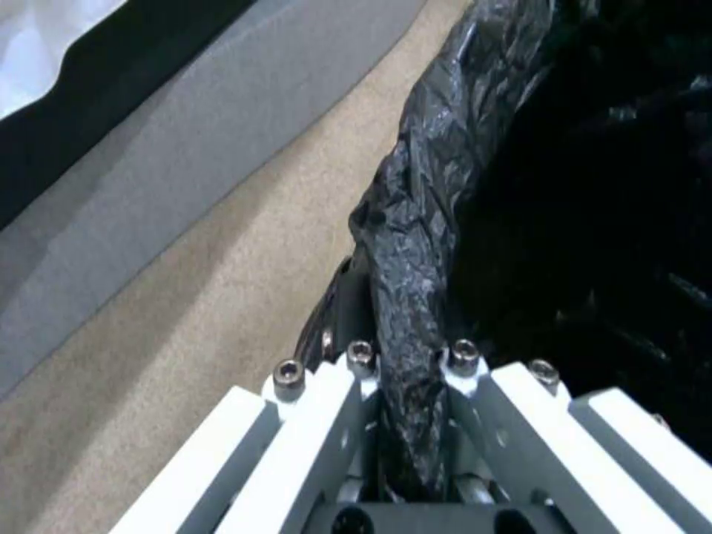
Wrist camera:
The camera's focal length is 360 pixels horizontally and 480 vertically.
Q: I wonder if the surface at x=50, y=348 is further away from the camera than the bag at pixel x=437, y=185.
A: yes
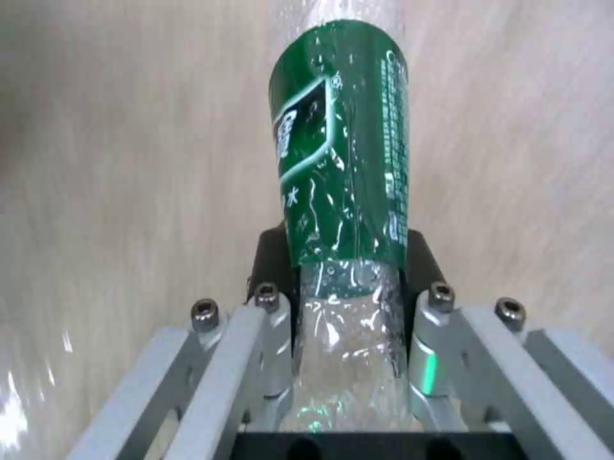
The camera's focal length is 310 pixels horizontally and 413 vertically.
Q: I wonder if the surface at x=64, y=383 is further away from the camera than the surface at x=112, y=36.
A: no
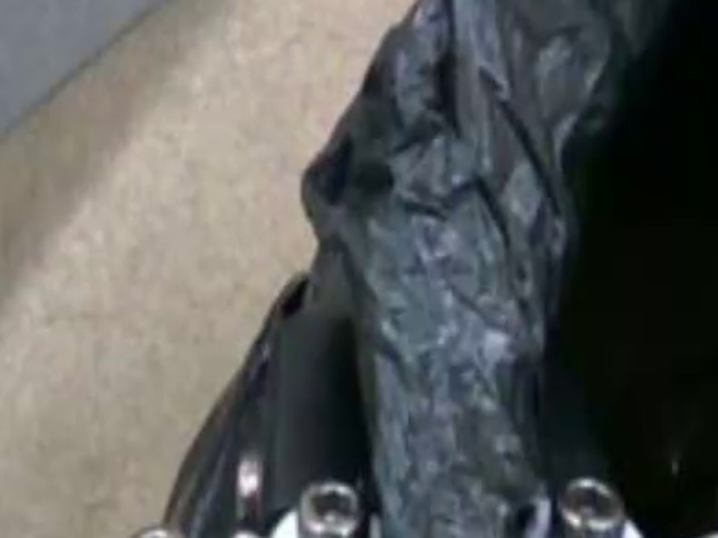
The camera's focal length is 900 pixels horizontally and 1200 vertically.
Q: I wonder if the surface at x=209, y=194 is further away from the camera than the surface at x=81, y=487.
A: yes
